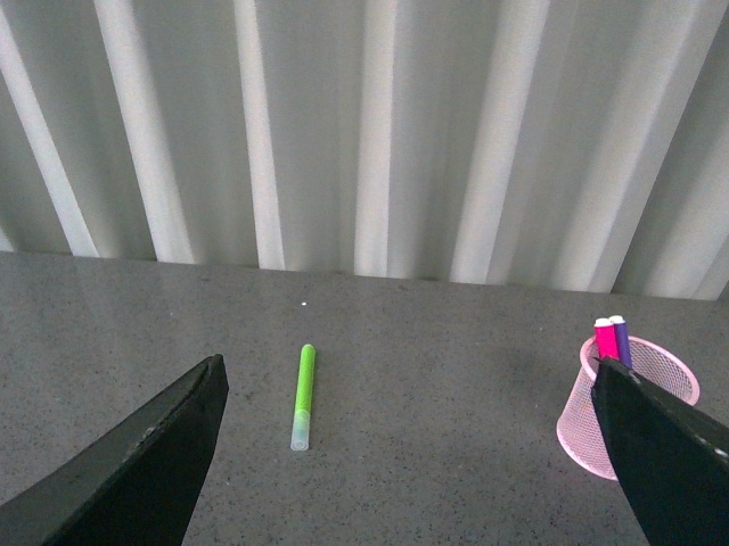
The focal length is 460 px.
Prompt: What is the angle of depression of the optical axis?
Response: approx. 30 deg

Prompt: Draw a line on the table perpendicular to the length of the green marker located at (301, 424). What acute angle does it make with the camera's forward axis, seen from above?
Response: approx. 88 deg

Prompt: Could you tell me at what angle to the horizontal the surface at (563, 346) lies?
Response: approx. 0 deg

